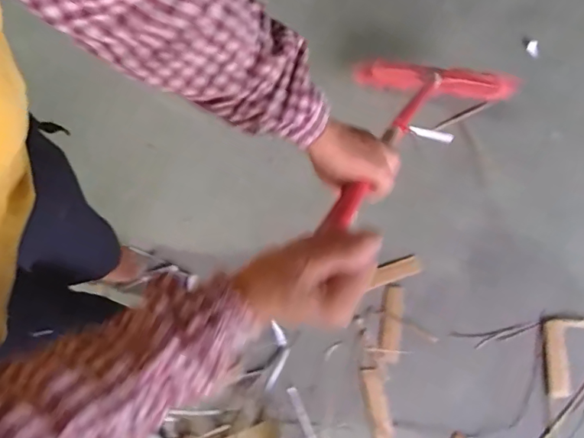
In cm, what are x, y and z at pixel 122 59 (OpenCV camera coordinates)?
(-12.1, -11.4, 34.5)

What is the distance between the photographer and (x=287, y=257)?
1.076 ft

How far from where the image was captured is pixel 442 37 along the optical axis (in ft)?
4.703

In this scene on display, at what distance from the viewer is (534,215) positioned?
1.190 metres

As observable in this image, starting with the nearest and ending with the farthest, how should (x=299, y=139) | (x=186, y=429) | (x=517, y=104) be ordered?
1. (x=299, y=139)
2. (x=186, y=429)
3. (x=517, y=104)

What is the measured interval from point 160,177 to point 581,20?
116.1cm

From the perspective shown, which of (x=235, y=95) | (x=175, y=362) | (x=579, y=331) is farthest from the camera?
(x=579, y=331)

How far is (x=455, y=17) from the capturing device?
1.396m

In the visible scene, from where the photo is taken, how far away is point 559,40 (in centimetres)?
130.8

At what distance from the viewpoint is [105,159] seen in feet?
3.808

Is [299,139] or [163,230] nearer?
[299,139]

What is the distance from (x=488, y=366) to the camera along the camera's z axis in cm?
112.6

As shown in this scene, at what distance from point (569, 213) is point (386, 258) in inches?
18.42

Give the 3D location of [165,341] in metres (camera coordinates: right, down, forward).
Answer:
(-0.080, 0.077, 0.304)

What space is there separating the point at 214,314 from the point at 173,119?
3.205 feet

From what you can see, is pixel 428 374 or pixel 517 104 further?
pixel 517 104

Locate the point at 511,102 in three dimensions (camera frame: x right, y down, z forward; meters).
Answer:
(0.571, -0.302, 1.277)

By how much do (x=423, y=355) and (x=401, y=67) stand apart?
2.210ft

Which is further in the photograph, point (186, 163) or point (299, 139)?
point (186, 163)

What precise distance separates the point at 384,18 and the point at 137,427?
1421mm

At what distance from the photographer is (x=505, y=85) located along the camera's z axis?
1.099 meters

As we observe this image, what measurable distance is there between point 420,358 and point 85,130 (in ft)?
3.142

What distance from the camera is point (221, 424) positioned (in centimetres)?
105.4
